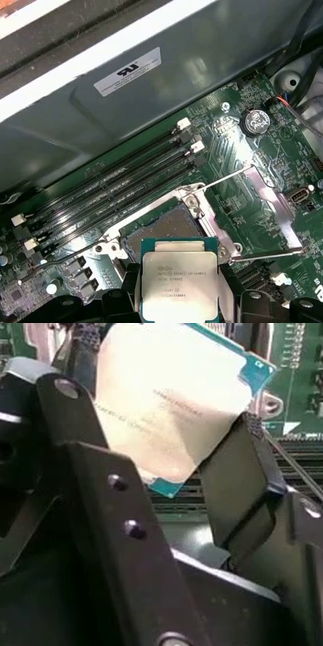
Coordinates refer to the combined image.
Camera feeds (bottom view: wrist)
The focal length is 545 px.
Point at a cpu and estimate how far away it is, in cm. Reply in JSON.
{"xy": [177, 395], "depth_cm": 15.0}
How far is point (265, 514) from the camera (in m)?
0.126
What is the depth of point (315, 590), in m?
0.091
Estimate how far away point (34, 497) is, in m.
0.099
